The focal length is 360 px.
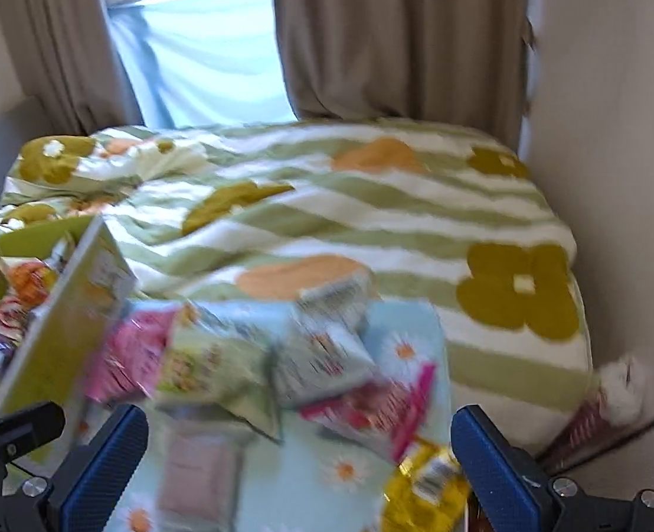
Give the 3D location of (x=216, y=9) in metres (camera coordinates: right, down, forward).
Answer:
(-0.418, -1.076, 1.173)

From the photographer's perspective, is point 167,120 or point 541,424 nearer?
point 541,424

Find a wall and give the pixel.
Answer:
(650, 139)

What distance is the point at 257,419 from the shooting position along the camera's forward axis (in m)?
0.290

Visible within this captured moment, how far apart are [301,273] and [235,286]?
0.435 ft

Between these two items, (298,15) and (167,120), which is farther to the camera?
(167,120)

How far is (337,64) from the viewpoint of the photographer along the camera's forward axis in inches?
42.87

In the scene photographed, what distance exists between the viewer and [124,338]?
0.310 m

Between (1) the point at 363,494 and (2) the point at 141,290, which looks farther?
(2) the point at 141,290

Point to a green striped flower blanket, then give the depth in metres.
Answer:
[355, 234], 0.804 metres

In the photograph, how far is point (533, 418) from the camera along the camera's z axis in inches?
19.88

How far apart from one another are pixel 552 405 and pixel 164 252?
0.833 meters

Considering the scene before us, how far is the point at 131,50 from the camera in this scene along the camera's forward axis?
125.5 centimetres

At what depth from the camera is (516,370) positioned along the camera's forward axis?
53.1cm

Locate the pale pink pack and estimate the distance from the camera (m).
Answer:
(199, 485), 0.241 m

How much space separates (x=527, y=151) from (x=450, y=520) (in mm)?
1357

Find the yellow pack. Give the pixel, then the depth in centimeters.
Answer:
(420,506), 20.3 centimeters

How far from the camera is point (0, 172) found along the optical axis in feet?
3.265

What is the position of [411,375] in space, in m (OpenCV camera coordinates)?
(0.086, 0.108, 0.346)

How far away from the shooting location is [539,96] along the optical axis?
103.3cm

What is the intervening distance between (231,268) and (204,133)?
0.637 meters
